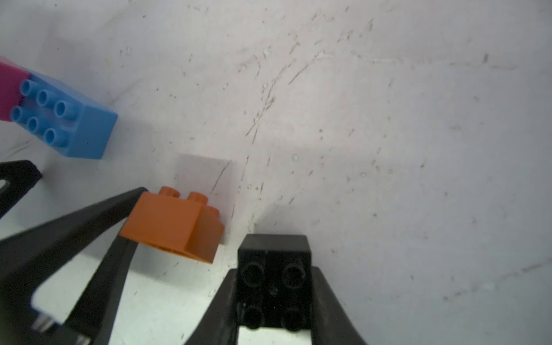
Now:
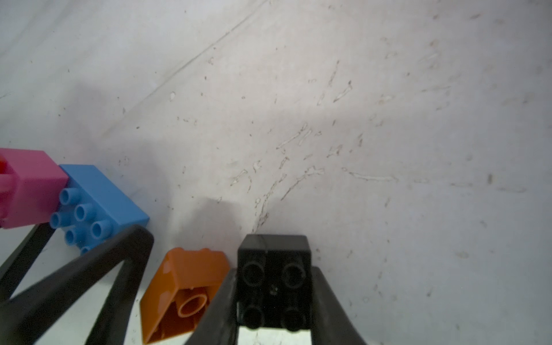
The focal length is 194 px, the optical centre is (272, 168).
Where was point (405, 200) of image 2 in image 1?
[408, 80]
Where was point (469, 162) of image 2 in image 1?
[469, 43]
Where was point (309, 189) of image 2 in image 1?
[317, 72]
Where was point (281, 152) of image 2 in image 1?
[293, 37]
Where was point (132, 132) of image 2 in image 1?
[138, 21]
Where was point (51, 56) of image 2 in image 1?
out of view
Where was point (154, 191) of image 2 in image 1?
[157, 79]
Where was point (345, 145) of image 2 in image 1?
[356, 30]
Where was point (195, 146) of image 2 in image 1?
[204, 33]
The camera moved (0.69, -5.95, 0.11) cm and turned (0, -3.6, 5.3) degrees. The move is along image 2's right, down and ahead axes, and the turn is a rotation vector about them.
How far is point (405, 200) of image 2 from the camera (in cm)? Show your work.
Same point in image 1: (408, 80)
Lens distortion: small, but non-square pixels can throw off triangulation
Estimated depth ≈ 8.8 cm
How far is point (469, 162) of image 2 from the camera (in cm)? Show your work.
Same point in image 1: (469, 43)
Lens distortion: small, but non-square pixels can throw off triangulation
Estimated depth ≈ 8.2 cm
